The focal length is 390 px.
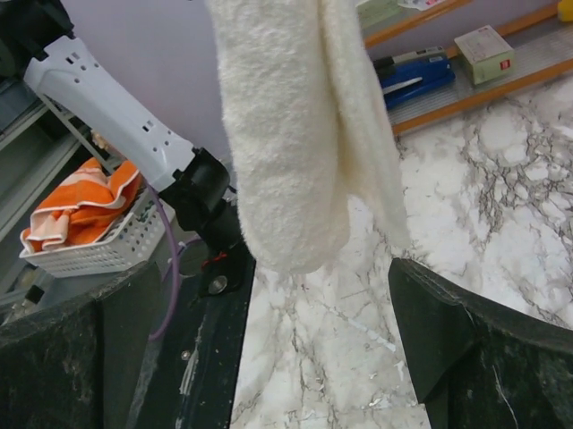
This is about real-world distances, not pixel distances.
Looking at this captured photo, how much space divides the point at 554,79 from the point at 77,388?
630 mm

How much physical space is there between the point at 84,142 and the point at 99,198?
2225 millimetres

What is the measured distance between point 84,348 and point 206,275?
479 mm

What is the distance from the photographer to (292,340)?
419 millimetres

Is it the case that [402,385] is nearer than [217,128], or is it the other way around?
[402,385]

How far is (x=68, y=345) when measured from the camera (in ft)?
0.284

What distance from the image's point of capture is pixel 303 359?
395 mm

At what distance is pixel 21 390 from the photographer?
2.82 inches

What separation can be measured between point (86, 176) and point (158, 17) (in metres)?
0.312

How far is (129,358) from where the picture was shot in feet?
0.388

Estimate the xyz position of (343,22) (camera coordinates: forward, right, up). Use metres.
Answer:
(0.123, 0.018, 0.061)

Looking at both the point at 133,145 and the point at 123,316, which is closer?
the point at 123,316

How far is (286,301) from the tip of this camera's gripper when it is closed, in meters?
0.325

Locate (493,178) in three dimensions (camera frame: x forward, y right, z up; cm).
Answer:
(44.4, 24.1, 4.2)

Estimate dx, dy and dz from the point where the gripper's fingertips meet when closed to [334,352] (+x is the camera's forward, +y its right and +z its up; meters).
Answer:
(0.235, 0.052, -0.118)

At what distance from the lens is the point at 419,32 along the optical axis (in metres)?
0.649

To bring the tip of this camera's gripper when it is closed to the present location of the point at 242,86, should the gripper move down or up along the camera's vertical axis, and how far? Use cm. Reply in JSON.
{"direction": "up", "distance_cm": 6.3}

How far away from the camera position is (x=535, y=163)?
0.430m

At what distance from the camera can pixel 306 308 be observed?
44.0 centimetres

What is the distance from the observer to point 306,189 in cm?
15.2

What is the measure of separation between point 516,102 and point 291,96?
508 mm

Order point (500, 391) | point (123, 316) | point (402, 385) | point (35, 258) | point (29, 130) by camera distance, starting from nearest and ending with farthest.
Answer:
point (500, 391), point (123, 316), point (402, 385), point (35, 258), point (29, 130)

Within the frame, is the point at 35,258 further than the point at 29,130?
No

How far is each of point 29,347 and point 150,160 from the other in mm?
427

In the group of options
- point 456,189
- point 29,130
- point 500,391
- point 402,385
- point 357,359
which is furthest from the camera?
point 29,130

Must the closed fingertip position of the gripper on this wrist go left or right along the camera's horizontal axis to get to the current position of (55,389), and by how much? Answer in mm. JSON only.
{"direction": "left", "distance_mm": 45}

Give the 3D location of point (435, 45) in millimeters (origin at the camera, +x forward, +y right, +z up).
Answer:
(654, 254, 289)
